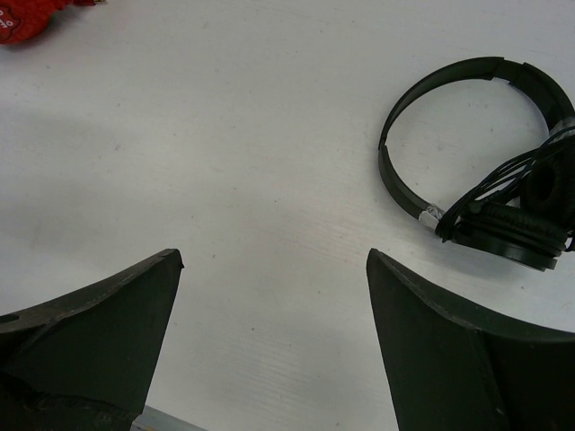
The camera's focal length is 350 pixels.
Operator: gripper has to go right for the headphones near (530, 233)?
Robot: yes
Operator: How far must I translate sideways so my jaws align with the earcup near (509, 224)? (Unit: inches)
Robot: It's 6.1 inches right.
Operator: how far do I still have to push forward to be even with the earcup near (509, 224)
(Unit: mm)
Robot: Approx. 66 millimetres.
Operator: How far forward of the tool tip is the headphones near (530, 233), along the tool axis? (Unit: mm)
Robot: 58 millimetres more.
